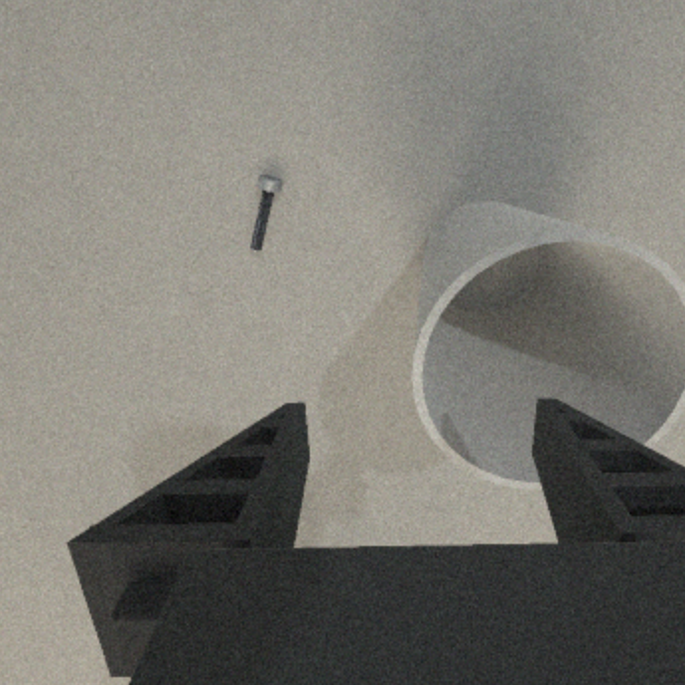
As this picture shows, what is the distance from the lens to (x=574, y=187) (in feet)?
0.750

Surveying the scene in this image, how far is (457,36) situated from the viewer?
202 millimetres

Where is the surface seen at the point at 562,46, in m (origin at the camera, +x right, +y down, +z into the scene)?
(0.101, -0.136, 0.200)

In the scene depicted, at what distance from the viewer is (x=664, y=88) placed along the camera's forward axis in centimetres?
20.4

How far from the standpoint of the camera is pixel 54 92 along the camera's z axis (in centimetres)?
22.8

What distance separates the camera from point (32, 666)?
1.333 feet

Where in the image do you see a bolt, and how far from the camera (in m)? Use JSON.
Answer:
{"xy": [265, 207], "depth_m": 0.238}

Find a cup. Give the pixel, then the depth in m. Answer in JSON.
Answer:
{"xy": [545, 336], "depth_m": 0.222}

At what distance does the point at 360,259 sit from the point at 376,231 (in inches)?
0.67

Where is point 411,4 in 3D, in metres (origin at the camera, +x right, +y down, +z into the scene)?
(0.031, -0.150, 0.198)

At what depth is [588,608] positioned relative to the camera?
0.195ft

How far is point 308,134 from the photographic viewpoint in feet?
0.746

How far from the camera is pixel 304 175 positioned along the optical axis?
0.776 feet
